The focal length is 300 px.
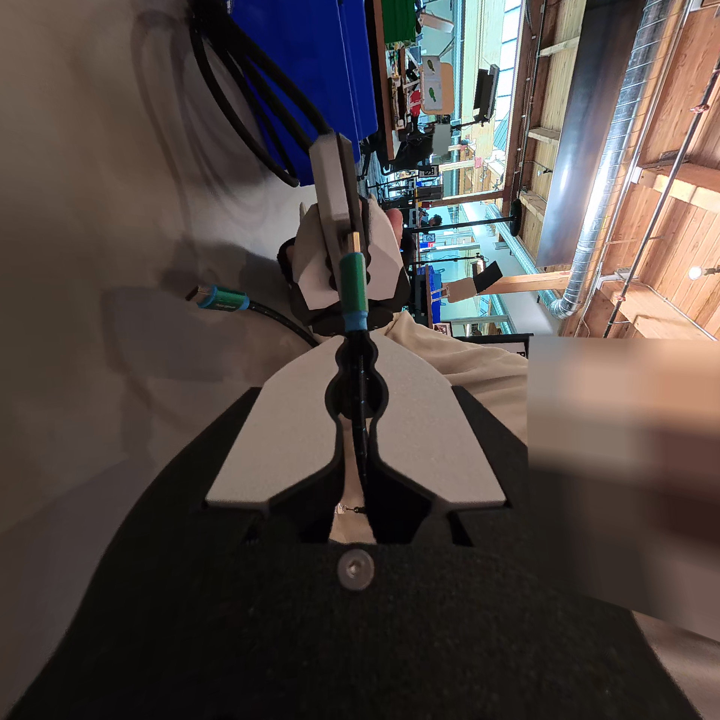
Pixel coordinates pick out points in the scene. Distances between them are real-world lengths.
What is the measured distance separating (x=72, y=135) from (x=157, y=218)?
49 mm

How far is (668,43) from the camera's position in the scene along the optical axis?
2.398 meters

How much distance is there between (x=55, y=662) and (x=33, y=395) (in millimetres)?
128

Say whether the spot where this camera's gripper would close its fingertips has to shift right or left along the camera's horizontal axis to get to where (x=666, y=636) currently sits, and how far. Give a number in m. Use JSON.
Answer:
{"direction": "right", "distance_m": 0.276}

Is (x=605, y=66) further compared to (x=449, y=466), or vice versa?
(x=605, y=66)

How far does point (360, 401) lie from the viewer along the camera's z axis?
0.136m

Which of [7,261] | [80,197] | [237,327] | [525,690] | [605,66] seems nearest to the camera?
[525,690]

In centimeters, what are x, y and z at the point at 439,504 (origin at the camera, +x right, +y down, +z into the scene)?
(1.6, 3.0, 6.3)

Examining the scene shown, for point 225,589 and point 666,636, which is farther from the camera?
point 666,636

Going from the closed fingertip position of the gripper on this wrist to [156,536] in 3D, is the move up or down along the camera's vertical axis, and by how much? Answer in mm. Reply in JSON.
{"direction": "down", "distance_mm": 43}

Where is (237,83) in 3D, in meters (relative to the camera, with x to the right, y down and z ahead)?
(-0.111, -0.250, 0.273)

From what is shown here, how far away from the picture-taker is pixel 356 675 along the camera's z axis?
0.039 m

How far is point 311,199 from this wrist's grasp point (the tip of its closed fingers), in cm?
39.6

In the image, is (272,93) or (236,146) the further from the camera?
(236,146)

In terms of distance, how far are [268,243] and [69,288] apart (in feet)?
0.682

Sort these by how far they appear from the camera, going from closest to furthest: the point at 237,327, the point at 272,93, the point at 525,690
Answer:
the point at 525,690, the point at 272,93, the point at 237,327

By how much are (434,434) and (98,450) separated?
16.6cm

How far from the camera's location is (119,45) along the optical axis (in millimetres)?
170

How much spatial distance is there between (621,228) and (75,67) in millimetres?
4918

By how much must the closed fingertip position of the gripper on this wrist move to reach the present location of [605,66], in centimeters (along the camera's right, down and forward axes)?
(240.8, -287.6, 282.4)

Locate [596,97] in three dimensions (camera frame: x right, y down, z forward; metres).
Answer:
(2.442, -2.713, 3.120)

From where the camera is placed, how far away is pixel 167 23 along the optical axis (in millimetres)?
203

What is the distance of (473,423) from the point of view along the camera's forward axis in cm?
8.2

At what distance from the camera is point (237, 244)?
0.884 ft

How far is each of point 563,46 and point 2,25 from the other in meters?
7.014

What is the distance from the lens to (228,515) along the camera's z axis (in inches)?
2.40

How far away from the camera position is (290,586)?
0.154 feet
